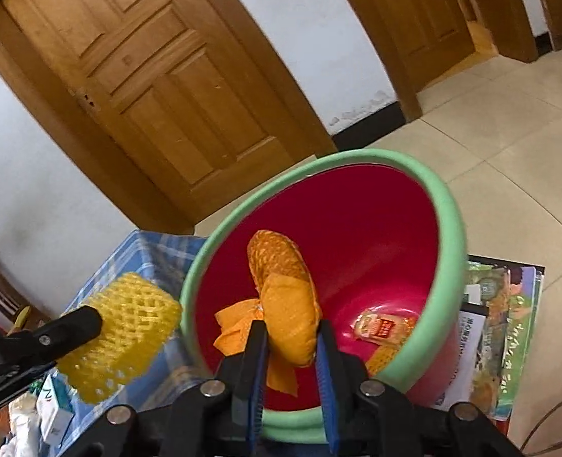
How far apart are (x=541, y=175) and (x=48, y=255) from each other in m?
2.26

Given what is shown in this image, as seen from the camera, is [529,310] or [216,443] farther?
[529,310]

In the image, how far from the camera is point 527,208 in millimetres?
669

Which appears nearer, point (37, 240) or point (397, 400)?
point (397, 400)

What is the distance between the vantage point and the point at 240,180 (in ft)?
5.25

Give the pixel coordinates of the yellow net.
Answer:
(125,334)

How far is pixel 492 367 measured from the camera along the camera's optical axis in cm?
29.0

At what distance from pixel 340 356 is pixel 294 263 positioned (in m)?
0.04

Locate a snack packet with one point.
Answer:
(382, 327)

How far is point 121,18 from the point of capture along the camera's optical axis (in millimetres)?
1039

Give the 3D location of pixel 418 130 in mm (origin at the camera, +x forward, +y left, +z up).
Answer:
(1202, -583, 429)

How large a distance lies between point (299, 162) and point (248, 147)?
0.27 meters

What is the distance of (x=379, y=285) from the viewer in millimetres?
397

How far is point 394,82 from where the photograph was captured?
1.16m

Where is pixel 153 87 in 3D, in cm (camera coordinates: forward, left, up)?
(127.0, 59.6, 66.6)

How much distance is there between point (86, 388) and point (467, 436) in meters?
0.16

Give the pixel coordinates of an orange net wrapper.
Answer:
(283, 283)

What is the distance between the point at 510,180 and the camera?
76.3cm

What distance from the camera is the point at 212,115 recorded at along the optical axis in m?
1.39

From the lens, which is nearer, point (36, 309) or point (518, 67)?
point (518, 67)
